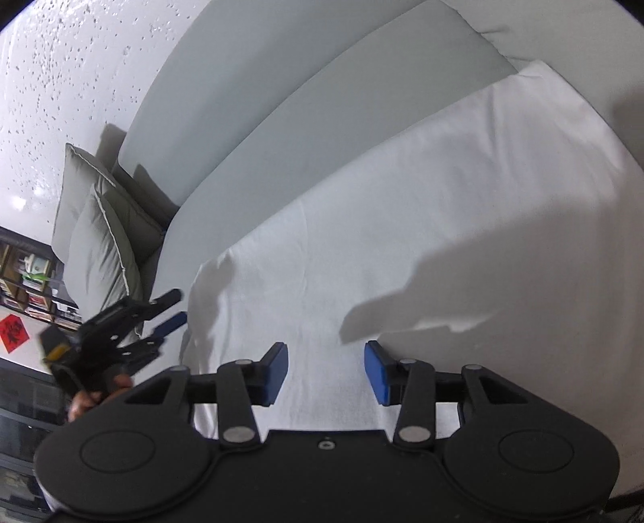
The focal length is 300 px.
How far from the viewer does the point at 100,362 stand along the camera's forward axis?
0.240m

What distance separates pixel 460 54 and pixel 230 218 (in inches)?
14.46

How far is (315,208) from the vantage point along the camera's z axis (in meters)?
0.269

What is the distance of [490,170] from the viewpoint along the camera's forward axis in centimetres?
15.5

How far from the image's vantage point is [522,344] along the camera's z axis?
113 millimetres

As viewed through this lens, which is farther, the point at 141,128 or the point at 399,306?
the point at 141,128

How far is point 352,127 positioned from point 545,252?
22.9 centimetres

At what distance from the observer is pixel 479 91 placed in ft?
0.601

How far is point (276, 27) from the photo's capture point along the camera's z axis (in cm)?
36.4

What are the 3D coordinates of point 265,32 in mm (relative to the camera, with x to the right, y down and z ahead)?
(-107, -415, 373)

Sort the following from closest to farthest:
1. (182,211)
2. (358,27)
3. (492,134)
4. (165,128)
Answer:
(492,134), (358,27), (165,128), (182,211)

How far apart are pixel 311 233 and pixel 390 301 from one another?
113 millimetres

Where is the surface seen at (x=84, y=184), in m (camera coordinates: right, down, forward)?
(-0.713, -0.273, 0.627)

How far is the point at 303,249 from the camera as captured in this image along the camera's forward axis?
0.259 m

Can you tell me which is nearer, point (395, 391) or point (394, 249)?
point (395, 391)

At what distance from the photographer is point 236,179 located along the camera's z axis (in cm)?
45.9

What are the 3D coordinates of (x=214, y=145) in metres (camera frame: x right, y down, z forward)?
(-0.247, -0.288, 0.571)

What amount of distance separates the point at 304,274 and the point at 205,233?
0.309 meters

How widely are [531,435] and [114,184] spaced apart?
966 mm

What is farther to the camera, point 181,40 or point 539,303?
point 181,40

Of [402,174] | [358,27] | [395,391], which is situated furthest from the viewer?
[358,27]

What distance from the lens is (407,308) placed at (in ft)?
0.534

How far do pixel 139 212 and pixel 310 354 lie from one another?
805mm
